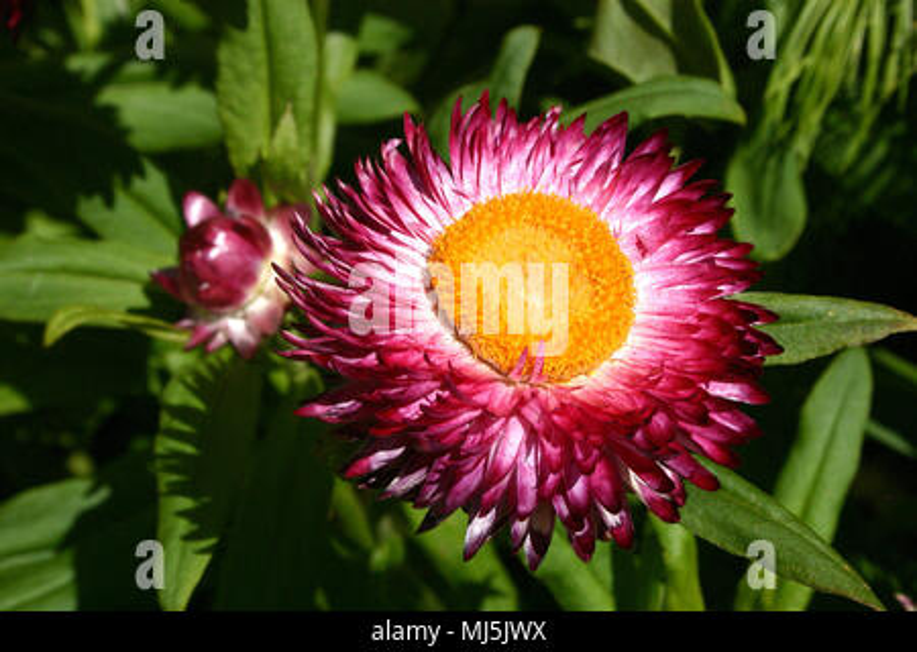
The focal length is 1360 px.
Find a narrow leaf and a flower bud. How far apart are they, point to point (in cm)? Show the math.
Narrow leaf: pixel (824, 457), depth: about 17.6 cm
Flower bud: pixel (231, 267), depth: about 16.9 cm
Offset in the image plane: about 7.9 cm
Depth offset = 17.6 - 16.9 = 0.7 cm
Straight-line distance = sqrt(offset in the image plane^2 + depth offset^2) = sqrt(7.9^2 + 0.7^2) = 7.9 cm
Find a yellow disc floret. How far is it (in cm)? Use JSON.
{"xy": [534, 284], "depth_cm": 15.3}
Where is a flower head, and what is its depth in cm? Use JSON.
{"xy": [530, 329], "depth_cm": 14.9}
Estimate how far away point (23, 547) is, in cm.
19.3
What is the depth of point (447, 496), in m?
0.14
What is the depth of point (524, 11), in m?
0.23
